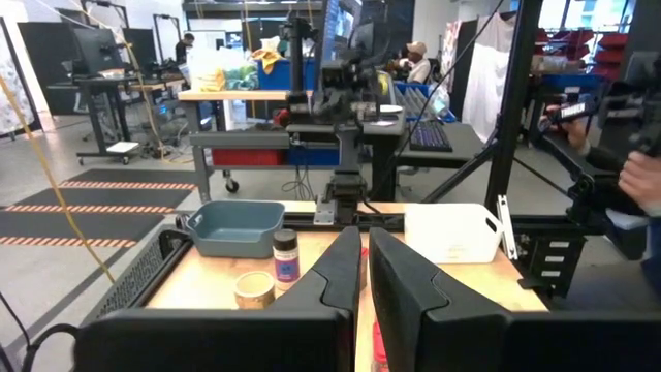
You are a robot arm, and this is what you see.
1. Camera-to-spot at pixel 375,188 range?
1.29 m
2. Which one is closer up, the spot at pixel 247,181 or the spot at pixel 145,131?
the spot at pixel 247,181
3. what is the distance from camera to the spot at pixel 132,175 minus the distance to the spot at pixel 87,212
0.74 m
